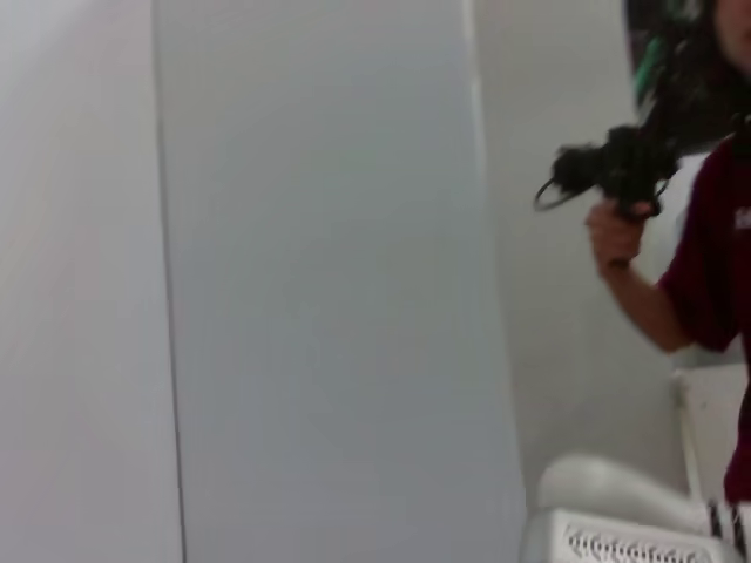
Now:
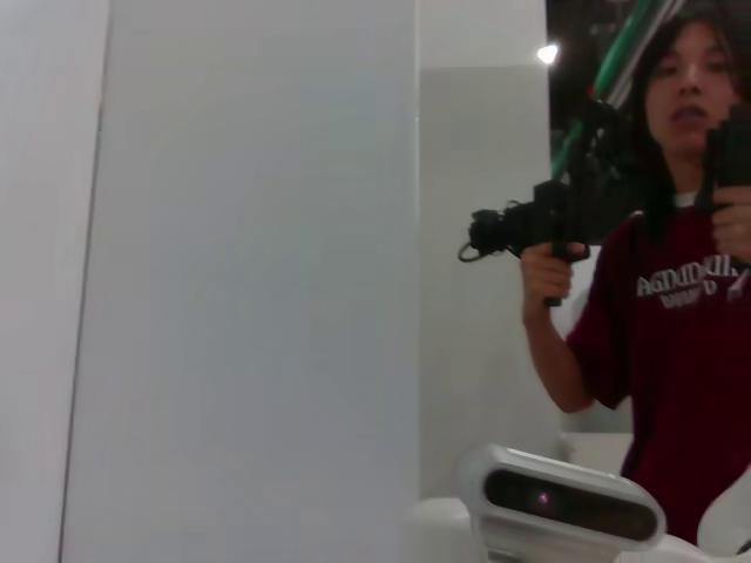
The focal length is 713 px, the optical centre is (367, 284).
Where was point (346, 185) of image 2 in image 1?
[407, 168]
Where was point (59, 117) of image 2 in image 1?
[120, 144]
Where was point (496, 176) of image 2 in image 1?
[575, 113]
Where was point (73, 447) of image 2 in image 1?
[179, 456]
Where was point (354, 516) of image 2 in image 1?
[455, 501]
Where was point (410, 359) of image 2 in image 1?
[493, 339]
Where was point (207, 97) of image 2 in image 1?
[258, 98]
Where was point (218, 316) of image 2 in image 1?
[297, 316]
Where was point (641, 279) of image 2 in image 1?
[739, 210]
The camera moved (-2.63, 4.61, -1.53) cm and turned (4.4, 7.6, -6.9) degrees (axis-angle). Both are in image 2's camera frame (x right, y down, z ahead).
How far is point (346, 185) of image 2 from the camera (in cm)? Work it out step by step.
Same point in image 1: (407, 168)
Lens distortion: small
With the camera's turn undone = (407, 168) rotated by (-4.4, -7.6, 6.9) degrees = (323, 223)
Shift in y = 223 - 185 = 38 px
Pixels from centre = 223 - 284 = -61 px
Depth = (focal length * move down - pixels from centre * move ahead) / shift = (713 * 4.61 - (-61) * (-1.53)) / 38 = (3286.93 - 93.33) / 38 = 3193.6 / 38 = 84.0 cm
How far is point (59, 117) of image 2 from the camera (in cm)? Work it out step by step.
Same point in image 1: (120, 144)
Lens distortion: small
With the camera's turn undone = (120, 144) rotated by (-4.4, -7.6, 6.9) degrees = (29, 158)
Shift in y = 158 - 117 = 41 px
Pixels from centre = 158 - 284 = -126 px
Depth = (focal length * move down - pixels from centre * move ahead) / shift = (713 * 4.61 - (-126) * (-1.53)) / 41 = (3286.93 - 192.78) / 41 = 3094.15 / 41 = 75.5 cm
